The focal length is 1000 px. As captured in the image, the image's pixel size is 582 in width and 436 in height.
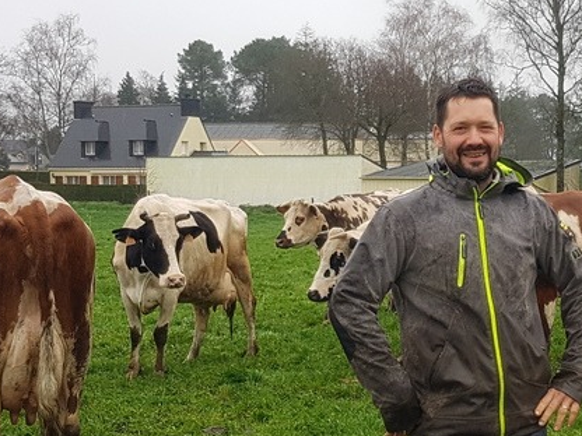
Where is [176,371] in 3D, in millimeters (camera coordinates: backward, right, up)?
(-11273, -1192, -1664)

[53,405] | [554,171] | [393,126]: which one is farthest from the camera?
[393,126]

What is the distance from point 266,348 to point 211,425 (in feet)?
12.1

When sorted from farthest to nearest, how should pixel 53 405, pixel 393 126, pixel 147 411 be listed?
pixel 393 126 → pixel 147 411 → pixel 53 405

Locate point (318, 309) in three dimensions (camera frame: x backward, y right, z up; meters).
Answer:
(-15.44, 0.43, -1.39)

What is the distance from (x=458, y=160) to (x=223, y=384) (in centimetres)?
747

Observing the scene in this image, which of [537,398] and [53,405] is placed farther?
[53,405]

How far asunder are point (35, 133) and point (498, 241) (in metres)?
77.0

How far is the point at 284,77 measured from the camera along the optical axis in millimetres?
80078

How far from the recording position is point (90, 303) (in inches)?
235

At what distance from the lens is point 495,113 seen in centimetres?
343

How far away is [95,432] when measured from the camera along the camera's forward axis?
8647mm

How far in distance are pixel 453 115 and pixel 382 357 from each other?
0.87 metres

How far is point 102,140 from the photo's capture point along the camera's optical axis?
260 ft

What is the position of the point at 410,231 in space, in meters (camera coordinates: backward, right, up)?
(-3.41, 0.41, -0.04)

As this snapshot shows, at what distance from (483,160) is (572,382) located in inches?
32.9

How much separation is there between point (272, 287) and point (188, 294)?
6.38 meters

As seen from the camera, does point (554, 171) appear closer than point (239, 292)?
No

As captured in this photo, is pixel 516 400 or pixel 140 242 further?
pixel 140 242

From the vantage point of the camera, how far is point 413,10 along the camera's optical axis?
61.4m

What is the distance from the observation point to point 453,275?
3.33m

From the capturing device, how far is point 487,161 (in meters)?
3.39

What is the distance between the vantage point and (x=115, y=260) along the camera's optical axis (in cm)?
1178
